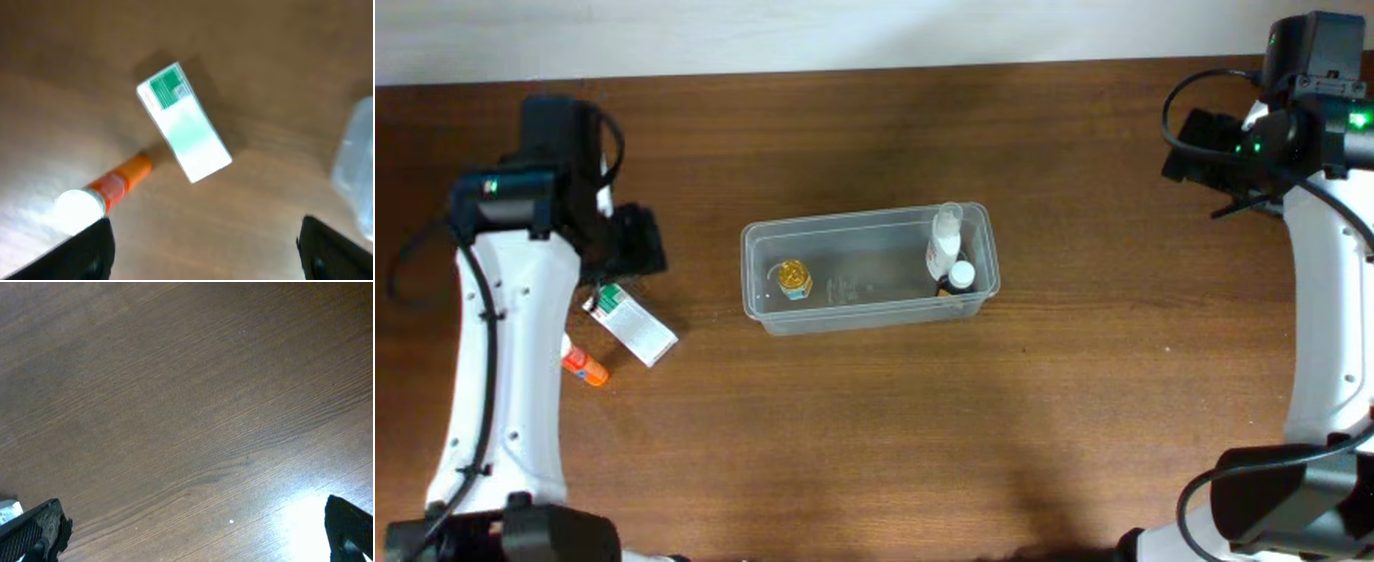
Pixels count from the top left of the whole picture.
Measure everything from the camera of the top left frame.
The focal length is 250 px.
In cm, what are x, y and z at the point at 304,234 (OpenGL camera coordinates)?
(4.3, -3.4, -8.7)

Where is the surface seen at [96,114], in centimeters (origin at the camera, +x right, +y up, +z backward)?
(-10.9, 3.2, -32.0)

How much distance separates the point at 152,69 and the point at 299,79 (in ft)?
0.555

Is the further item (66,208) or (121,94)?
(121,94)

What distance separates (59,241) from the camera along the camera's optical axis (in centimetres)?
35.5

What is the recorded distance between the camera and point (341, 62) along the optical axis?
0.264 metres

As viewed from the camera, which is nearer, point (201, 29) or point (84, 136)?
point (201, 29)

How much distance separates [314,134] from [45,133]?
330mm

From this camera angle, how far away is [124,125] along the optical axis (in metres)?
0.316

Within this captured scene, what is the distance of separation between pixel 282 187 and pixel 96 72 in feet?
0.863

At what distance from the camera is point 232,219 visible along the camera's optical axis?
31.0 cm

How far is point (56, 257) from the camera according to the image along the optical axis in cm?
6.8

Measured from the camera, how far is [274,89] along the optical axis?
280 mm

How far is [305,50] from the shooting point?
0.881ft

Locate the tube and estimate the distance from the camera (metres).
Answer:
(108, 190), 0.215 metres

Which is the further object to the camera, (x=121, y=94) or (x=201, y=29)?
(x=121, y=94)

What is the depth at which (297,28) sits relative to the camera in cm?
26.7

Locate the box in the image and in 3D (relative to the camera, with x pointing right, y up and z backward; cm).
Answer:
(183, 123), at (-0.2, 1.8, -27.6)

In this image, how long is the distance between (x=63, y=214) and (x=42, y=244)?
0.714 ft
